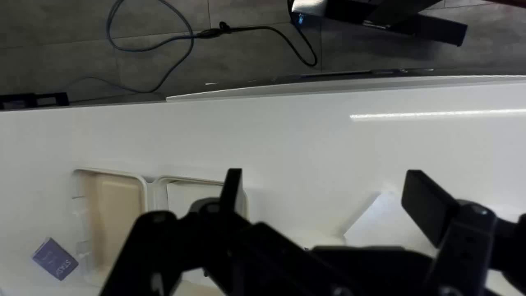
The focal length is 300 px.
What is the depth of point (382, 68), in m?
1.132
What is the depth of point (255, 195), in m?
0.498
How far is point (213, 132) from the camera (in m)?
0.482
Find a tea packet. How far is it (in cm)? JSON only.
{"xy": [55, 259], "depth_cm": 59.3}
